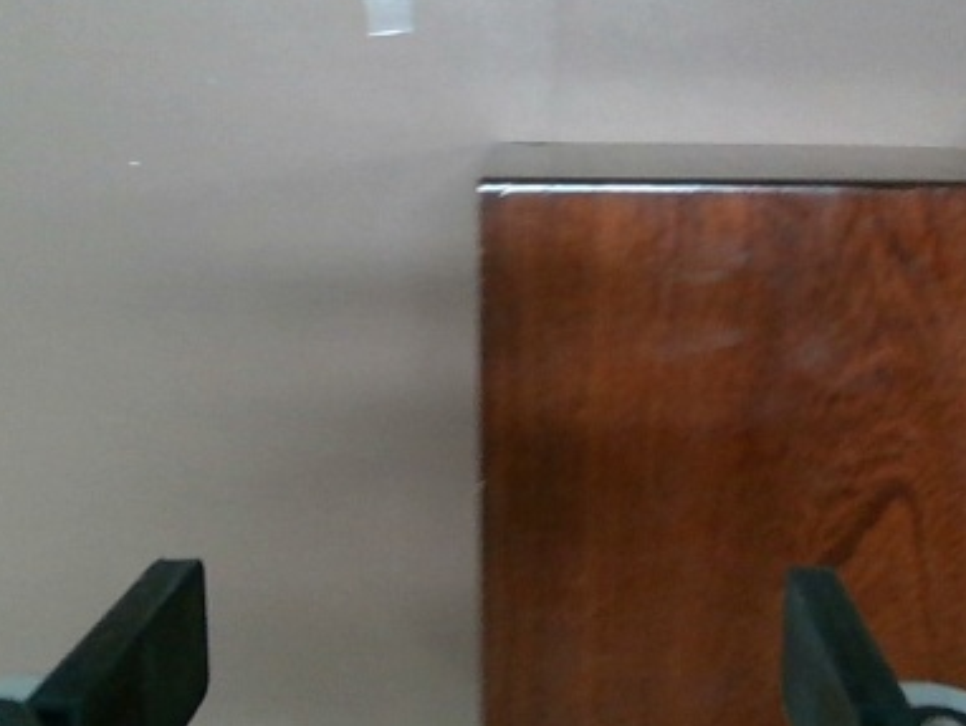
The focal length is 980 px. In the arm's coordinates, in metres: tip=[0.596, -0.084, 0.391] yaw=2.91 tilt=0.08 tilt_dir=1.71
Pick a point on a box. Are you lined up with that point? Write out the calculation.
Box: pixel (807, 464)
Where the gripper would land: (515, 311)
Gap right in the image ≈ 0.107 m
Gap up in the image ≈ -0.060 m
Image right, in the arm's axes = (cos(yaw), sin(yaw)) = (cos(2.91), sin(2.91)) = (-0.973, 0.230)
Image up, in the arm's axes = (-sin(yaw), cos(yaw)) = (-0.230, -0.973)
Move = gap right × image right + gap up × image up = 0.107 × (-0.973, 0.230) + (-0.060) × (-0.230, -0.973) = (-0.090, 0.083) m
Target = tip + move = (0.596, -0.084) + (-0.090, 0.083) = (0.506, -0.001) m
Distance to move = √((-0.090)² + 0.083²) = 0.122 m
Lined up (within 0.02 m)? 0.122 ≥ 0.02, so no
